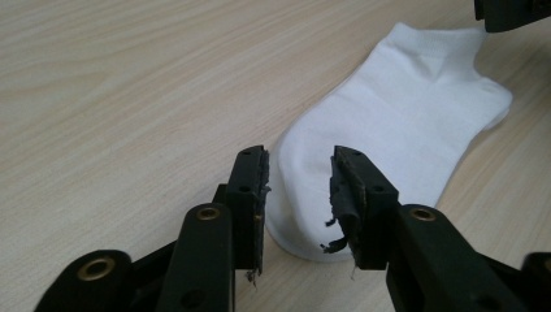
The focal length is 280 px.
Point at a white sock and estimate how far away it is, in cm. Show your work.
Position in the image: (406, 113)
Edges: (335, 89), (438, 198)
Span in pixels = sqrt((438 - 335)^2 + (198 - 89)^2) = 150 px
True span ≈ 8.7 cm
Distance from the camera = focal length * true span / span in pixels = 280 * 8.7 / 150 = 16.2 cm
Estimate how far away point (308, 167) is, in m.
0.141
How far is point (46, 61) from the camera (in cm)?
16.7
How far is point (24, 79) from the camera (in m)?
0.159
